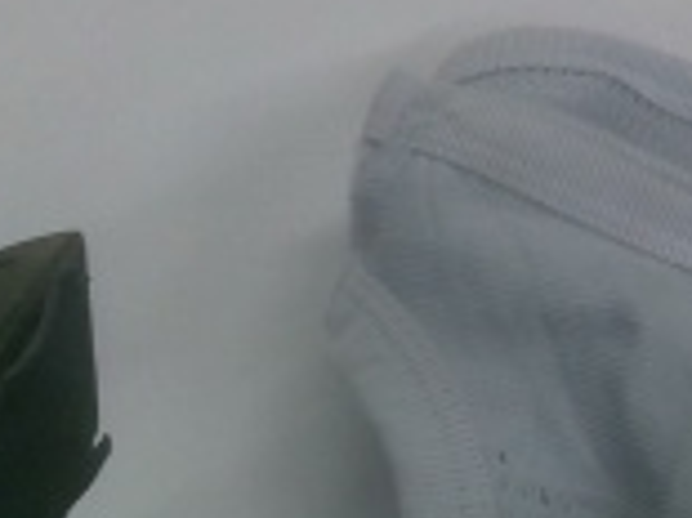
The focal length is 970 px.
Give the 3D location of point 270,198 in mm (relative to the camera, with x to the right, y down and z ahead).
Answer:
(-16, -13, 205)

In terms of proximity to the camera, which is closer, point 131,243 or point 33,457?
point 33,457

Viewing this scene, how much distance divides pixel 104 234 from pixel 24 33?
52 millimetres

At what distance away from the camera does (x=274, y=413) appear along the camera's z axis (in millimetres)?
185

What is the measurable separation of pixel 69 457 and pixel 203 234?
0.369 ft

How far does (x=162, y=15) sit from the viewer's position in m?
0.219

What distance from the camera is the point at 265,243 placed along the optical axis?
200 mm

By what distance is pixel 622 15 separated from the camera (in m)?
0.247

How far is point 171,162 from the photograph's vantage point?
20.3 cm

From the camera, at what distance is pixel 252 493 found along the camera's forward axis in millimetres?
178

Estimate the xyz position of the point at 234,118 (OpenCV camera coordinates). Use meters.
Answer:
(-0.025, -0.031, 0.211)

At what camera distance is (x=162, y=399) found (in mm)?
182

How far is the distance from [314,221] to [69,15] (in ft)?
0.239

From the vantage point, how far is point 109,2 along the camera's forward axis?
0.713 ft

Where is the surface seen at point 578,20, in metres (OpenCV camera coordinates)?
(0.058, -0.060, 0.244)

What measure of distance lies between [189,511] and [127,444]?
0.017 meters

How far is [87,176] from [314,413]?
0.067 m

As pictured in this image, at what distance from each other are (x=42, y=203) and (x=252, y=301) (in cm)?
4.7

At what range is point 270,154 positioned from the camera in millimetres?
209
